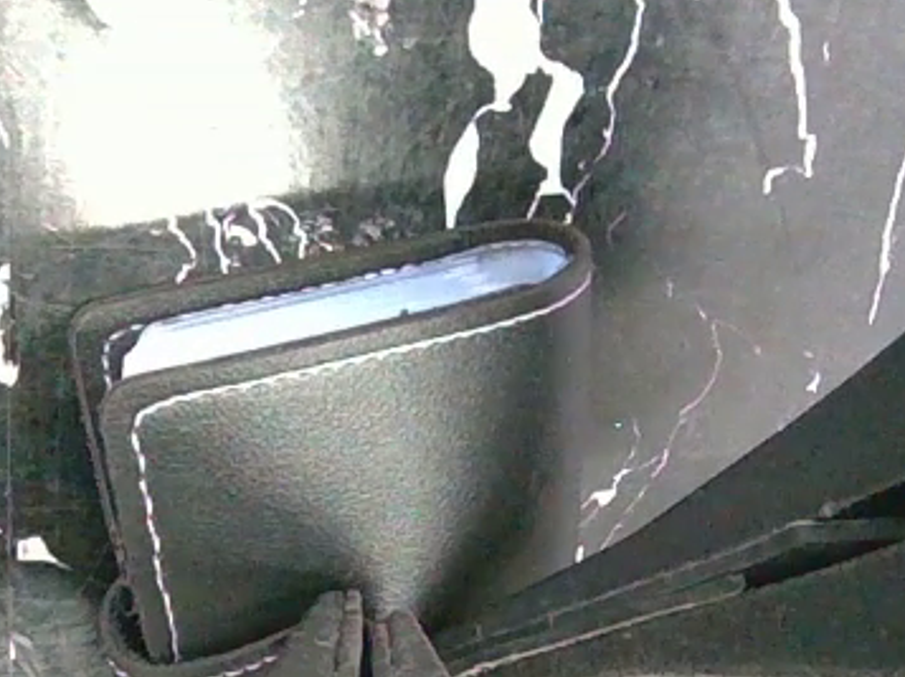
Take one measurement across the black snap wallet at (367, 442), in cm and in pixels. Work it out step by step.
Physical size ≈ 6.9 cm
Edges: (102, 491), (585, 402)
Size in pixels = √((585 − 102)² + (491 − 402)²) = 491 px
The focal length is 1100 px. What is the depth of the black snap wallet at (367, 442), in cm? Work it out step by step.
Depth = focal length × physical size / size in pixels = 1100 × 6.9 / 491 = 15.5 cm
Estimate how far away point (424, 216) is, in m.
0.159
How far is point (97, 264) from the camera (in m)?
0.143
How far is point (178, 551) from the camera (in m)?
0.146
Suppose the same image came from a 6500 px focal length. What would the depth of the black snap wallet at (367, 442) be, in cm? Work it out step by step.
Depth = focal length × physical size / size in pixels = 6500 × 6.9 / 491 = 91.3 cm
